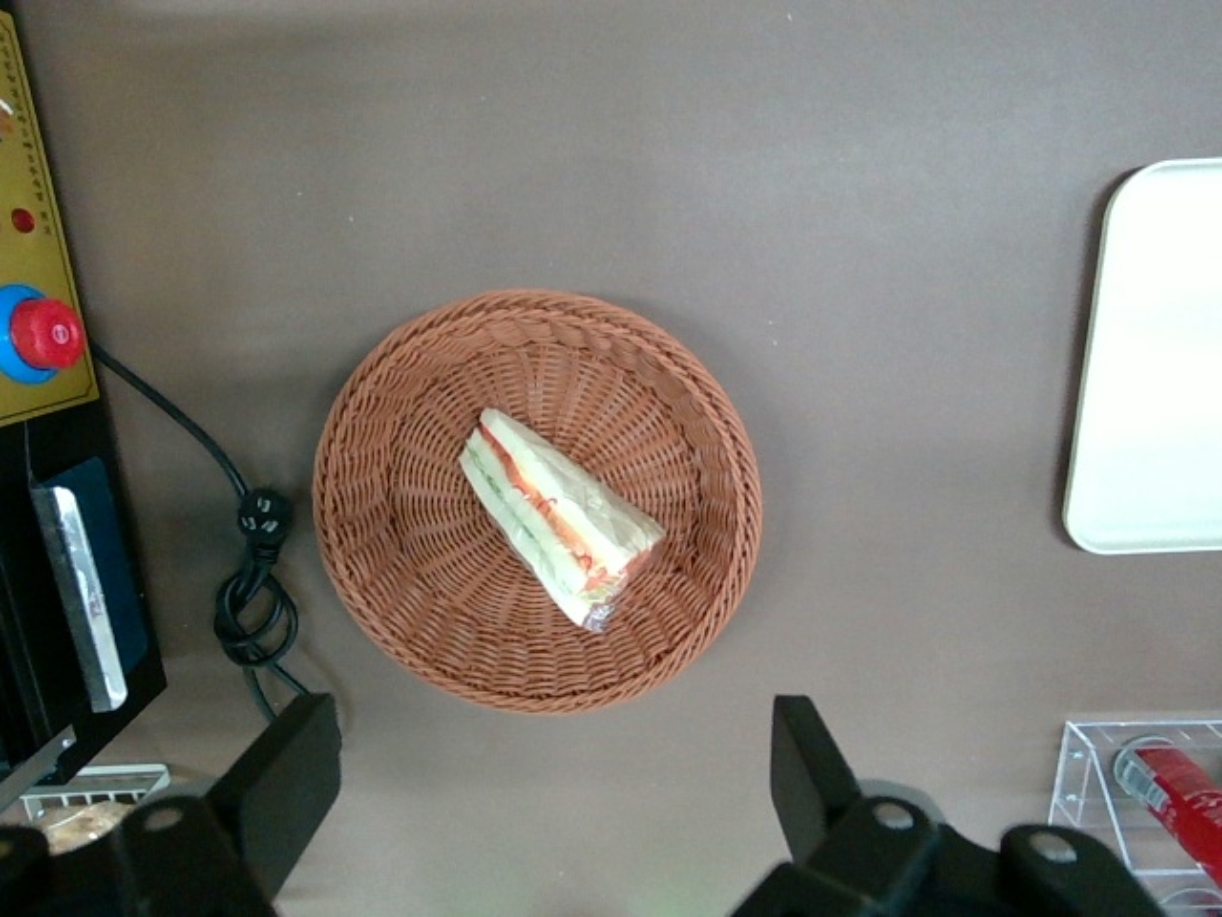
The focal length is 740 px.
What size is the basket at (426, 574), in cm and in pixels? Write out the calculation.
Actual size ≈ 28.8 cm
Edges: (316, 501), (760, 501)
Size in pixels = 760 - 316 = 444 px
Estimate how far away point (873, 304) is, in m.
0.49
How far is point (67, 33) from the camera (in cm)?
45.6
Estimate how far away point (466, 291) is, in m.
0.50
